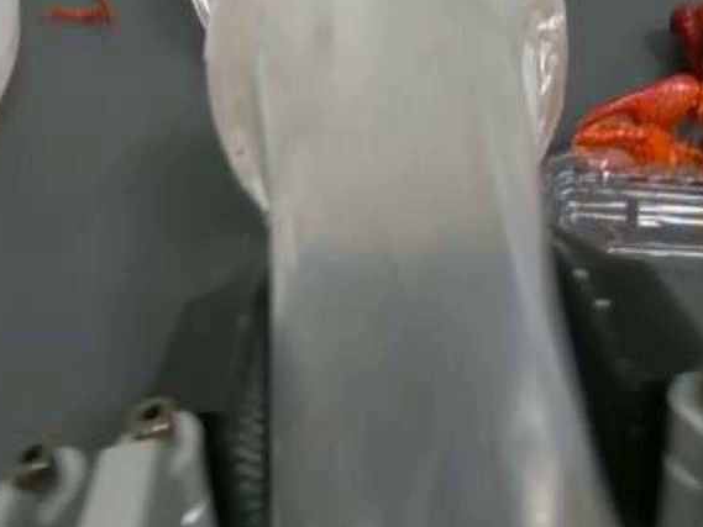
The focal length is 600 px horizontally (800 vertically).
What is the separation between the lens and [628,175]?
0.20 meters

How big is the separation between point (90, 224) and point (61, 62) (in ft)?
0.21

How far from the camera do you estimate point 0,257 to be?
16.2 centimetres

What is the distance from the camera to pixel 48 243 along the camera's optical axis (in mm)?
166

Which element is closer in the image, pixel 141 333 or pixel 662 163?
pixel 141 333

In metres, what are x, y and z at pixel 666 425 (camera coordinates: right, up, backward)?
(0.044, -0.017, -0.084)

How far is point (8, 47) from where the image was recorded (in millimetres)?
185

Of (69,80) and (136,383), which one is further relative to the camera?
(69,80)

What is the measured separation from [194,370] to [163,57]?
15.1 cm

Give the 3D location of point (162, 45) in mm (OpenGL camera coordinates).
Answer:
(-71, 61, -222)

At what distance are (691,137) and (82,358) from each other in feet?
0.69

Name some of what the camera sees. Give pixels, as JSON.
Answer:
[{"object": "clear lidded plastic cup", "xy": [395, 186]}]

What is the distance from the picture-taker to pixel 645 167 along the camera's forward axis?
0.671ft

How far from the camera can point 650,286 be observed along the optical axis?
3.88 inches

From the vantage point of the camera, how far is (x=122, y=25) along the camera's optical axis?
0.23 meters

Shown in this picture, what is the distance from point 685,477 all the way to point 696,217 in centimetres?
14.3

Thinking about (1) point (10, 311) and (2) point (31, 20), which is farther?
(2) point (31, 20)

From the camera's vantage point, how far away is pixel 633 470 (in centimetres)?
8.6
